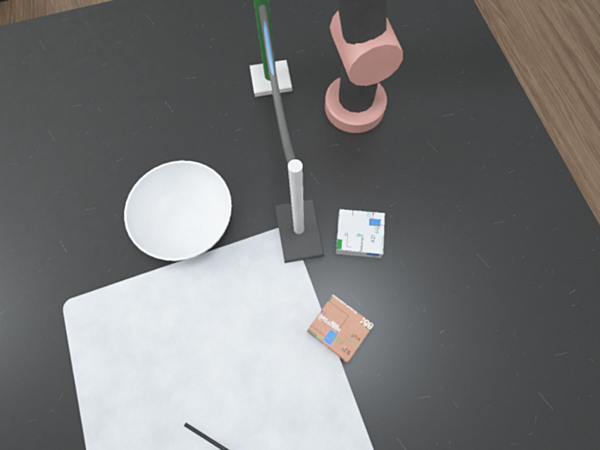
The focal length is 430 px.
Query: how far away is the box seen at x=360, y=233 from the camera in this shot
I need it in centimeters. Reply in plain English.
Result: About 75.6 centimetres.
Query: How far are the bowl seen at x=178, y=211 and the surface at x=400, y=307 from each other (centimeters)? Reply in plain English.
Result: I get 43.5 centimetres.
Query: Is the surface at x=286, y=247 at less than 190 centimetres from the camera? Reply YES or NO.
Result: YES
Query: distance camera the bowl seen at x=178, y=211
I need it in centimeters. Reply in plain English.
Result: Around 80.1 centimetres.
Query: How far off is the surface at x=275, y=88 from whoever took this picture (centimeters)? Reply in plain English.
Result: 74.3 centimetres from the camera.
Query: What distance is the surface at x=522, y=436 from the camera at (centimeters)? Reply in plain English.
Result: Looks like 66.8 centimetres.
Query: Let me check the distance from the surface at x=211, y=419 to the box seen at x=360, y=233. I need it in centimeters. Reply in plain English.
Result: Close to 38.8 centimetres.
